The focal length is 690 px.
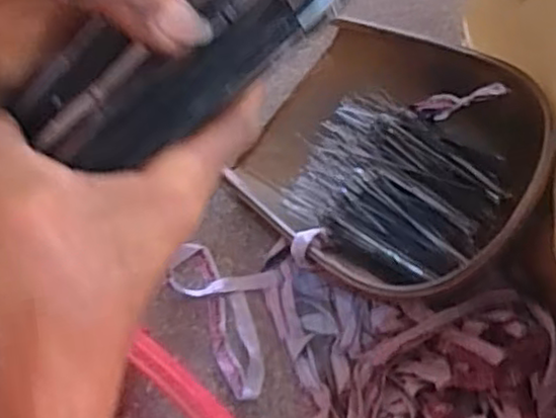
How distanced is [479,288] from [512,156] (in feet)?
0.61

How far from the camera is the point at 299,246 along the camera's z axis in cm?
81.5

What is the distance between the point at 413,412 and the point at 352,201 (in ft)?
0.84

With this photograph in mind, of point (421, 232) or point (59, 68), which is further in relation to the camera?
point (421, 232)

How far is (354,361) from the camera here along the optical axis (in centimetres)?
81.4

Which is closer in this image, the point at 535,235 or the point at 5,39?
the point at 5,39

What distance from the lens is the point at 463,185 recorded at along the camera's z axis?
85.3cm

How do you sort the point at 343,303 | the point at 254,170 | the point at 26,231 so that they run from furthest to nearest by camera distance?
the point at 254,170 > the point at 343,303 > the point at 26,231

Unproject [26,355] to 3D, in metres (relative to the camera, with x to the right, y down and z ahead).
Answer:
(-0.077, 0.045, 0.237)

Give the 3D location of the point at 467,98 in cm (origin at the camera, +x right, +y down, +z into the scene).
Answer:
(24.8, -14.5, 87.5)

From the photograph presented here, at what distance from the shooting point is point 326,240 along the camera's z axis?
84.0cm

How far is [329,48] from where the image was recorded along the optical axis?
3.147 ft

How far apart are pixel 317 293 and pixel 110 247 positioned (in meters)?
0.63

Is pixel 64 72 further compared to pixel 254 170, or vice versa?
pixel 254 170

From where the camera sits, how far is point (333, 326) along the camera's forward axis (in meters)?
0.84

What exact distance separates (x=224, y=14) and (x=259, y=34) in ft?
0.08

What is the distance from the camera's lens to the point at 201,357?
858 mm

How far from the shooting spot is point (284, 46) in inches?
10.95

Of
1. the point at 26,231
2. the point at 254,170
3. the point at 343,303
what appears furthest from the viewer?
the point at 254,170

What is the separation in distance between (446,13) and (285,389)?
575 mm

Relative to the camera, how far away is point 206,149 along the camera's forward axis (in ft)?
0.89

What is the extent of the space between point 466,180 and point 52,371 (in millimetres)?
699

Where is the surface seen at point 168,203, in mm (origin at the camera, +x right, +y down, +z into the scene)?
(-39, -2, 262)
